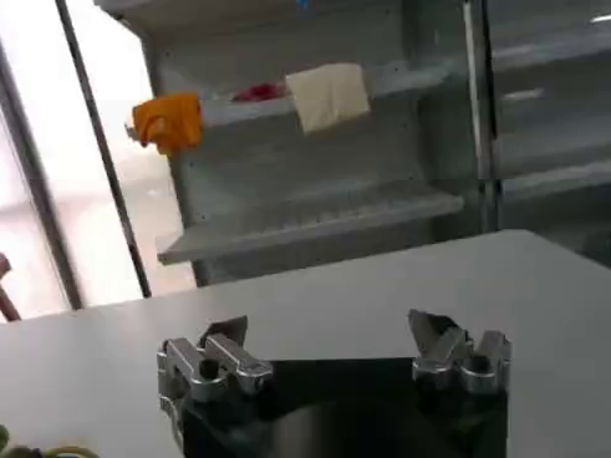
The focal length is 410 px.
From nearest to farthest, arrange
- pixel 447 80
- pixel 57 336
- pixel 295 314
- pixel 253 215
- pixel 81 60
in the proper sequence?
pixel 295 314 < pixel 57 336 < pixel 81 60 < pixel 447 80 < pixel 253 215

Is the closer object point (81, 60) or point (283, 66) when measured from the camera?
point (81, 60)

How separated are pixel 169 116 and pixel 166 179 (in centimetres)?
66.9

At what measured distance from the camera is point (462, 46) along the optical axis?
102.7 cm

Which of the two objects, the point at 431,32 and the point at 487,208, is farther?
the point at 431,32

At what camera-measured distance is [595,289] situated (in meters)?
0.42

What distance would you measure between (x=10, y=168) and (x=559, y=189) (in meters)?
2.15

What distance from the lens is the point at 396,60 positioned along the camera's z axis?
1.48 metres

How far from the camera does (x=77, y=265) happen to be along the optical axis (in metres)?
1.92

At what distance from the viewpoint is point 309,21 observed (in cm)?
145.5

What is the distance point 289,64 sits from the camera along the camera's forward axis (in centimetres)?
149.2

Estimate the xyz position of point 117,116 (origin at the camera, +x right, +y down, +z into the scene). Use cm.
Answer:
(-77.4, -46.3, 173.1)

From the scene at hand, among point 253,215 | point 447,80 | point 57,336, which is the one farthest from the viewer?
point 253,215

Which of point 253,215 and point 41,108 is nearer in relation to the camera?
point 253,215

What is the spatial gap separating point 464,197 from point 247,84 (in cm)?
86.7

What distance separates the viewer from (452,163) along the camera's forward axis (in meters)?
1.25

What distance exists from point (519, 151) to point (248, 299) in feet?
4.32

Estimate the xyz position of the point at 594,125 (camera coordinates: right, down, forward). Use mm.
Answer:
(1068, -384, 1477)

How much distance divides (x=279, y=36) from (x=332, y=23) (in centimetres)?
19.4

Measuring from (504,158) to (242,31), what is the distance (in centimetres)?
105.0

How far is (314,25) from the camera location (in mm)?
1457

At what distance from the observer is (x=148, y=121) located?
3.760ft

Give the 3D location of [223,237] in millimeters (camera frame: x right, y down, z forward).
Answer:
(-252, 25, 1283)
